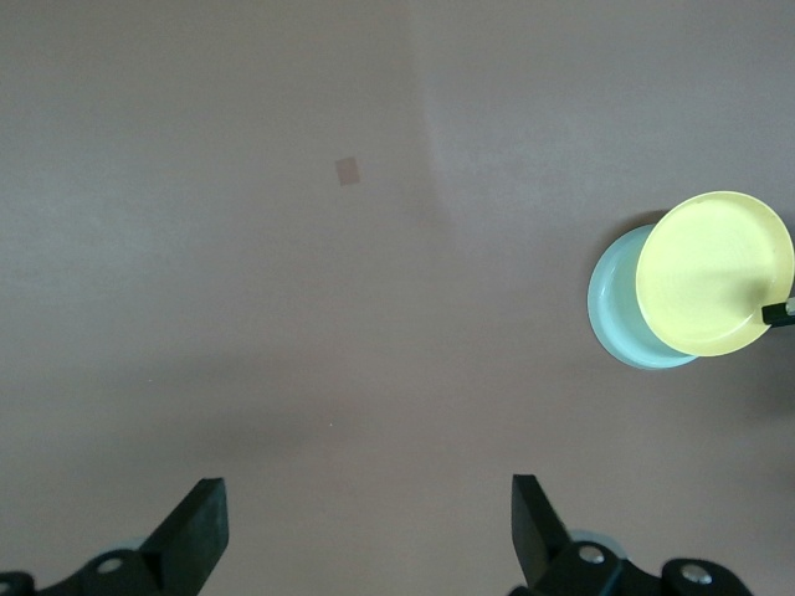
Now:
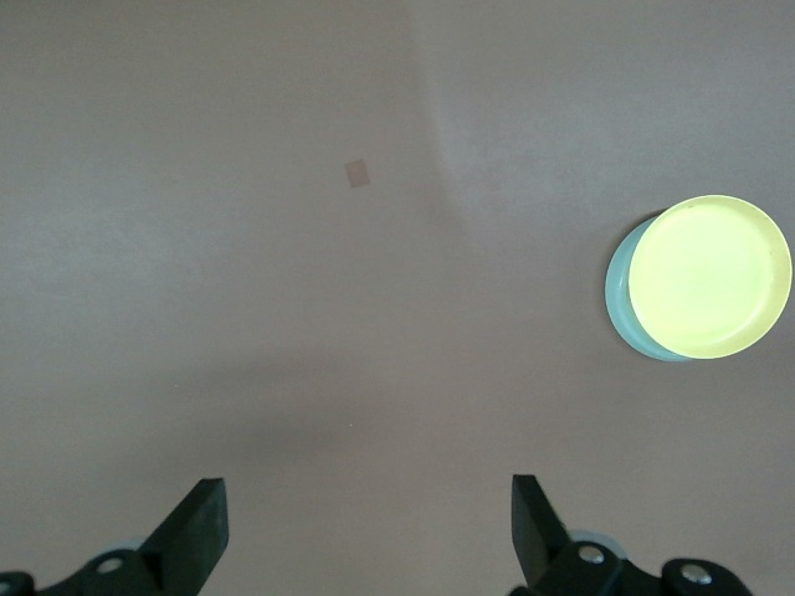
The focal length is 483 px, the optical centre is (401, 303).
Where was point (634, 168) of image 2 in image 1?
[619, 178]
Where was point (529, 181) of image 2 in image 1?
[519, 187]
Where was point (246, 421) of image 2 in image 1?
[224, 419]
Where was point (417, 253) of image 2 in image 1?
[406, 254]
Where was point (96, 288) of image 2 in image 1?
[69, 277]
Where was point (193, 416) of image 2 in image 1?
[168, 413]
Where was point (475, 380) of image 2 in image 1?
[458, 382]
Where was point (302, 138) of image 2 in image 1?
[293, 132]
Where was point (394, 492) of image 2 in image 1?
[373, 493]
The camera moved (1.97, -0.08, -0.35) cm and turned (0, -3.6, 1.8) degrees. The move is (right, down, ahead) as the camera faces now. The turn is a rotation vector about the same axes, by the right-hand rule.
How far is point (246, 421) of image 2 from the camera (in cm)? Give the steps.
Match in image 1: (224, 419)
Lens distortion: small
With the camera's turn undone = (224, 419) rotated by (0, 3.6, -1.8) degrees = (261, 422)
Parallax in x = 261 − 246 = 15 px
Pixels from centre = 261 − 401 = -140 px
Depth = (focal length × move right − pixels from centre × move ahead) ÷ parallax = (483 × 1.97 − (-140) × (-0.35)) ÷ 15 = (951.51 − 49) ÷ 15 = 902.51 ÷ 15 = 60.2 cm
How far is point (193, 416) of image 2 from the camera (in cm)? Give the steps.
Match in image 1: (168, 413)
Lens distortion: small
With the camera's turn undone = (168, 413) rotated by (0, 3.6, -1.8) degrees = (208, 417)
Parallax in x = 208 − 193 = 15 px
Pixels from centre = 208 − 401 = -193 px
Depth = (focal length × move right − pixels from centre × move ahead) ÷ parallax = (483 × 1.97 − (-193) × (-0.35)) ÷ 15 = (951.51 − 67.55) ÷ 15 = 883.96 ÷ 15 = 58.9 cm
